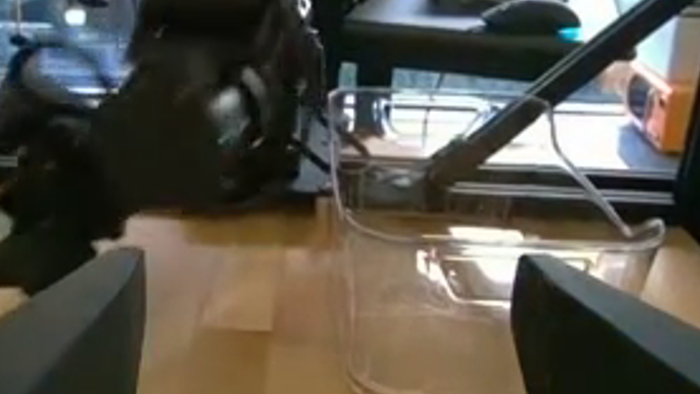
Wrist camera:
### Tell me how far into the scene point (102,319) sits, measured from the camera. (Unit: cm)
Approximately 8.2 cm.

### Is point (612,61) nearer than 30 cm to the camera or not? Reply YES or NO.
NO

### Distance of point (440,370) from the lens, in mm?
Around 522 mm.

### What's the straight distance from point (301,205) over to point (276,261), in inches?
That's roughly 3.9 in.

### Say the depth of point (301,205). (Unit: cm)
It's 71.4 cm away.

